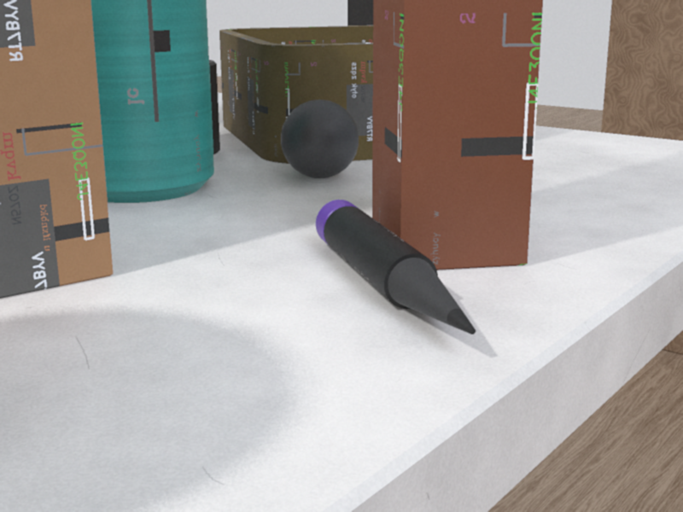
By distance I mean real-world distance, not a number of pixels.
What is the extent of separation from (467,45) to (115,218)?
148 mm

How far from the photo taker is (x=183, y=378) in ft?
0.66

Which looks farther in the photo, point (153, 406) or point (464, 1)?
point (464, 1)

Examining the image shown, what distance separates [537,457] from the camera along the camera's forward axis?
21.9 centimetres

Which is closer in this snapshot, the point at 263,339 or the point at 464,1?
the point at 263,339

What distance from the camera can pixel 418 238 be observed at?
0.27 m

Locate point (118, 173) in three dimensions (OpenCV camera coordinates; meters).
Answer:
(-0.084, -0.031, 0.344)

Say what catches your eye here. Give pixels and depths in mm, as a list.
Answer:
- ball (319, 138): 374 mm

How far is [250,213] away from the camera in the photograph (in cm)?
33.7

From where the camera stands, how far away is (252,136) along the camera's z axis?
0.45 m

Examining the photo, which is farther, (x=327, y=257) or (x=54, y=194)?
(x=327, y=257)

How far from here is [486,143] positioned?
10.34 inches

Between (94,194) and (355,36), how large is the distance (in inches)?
12.67

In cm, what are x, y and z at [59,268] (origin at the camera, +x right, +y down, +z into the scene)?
(-8.0, 0.3, 25.8)

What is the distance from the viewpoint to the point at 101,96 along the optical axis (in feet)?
1.10

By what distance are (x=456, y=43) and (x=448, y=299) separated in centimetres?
7.8

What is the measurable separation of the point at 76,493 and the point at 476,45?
6.37 inches

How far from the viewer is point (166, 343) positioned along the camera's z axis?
0.22 metres
